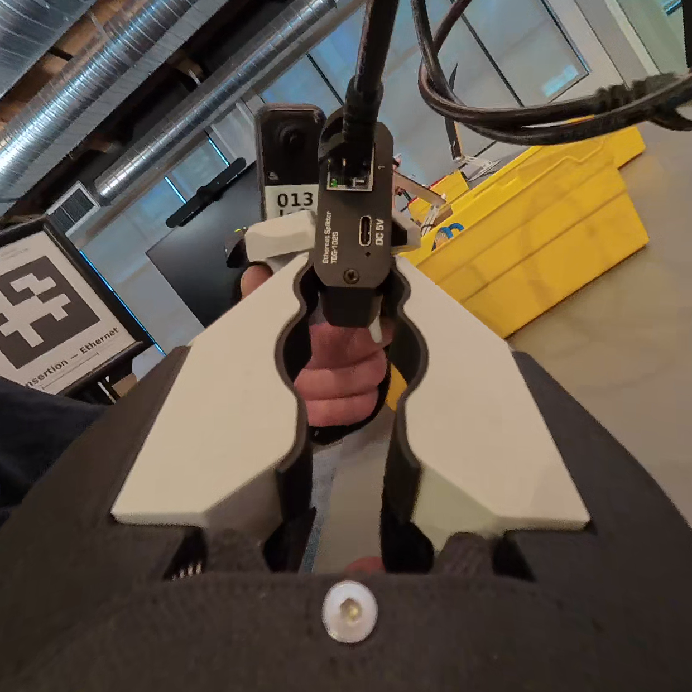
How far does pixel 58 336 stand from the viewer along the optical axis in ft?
2.59

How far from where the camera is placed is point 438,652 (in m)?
0.05

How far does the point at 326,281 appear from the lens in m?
0.12

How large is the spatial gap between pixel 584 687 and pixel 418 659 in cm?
1.6

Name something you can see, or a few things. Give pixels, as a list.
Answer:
- loose cord (653, 98)

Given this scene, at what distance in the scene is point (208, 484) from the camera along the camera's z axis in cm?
6.9

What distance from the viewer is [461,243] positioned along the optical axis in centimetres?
36.8

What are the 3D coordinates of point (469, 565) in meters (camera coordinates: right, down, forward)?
(0.016, 0.027, 0.060)

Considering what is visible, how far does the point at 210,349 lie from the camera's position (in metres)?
0.09

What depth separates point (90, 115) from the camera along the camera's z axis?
10.662ft

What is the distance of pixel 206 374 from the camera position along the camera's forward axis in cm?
8.8

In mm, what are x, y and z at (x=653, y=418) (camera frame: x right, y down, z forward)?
(145, 33, 217)

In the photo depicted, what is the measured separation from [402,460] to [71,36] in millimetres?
4604

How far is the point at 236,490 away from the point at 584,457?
5.5 cm
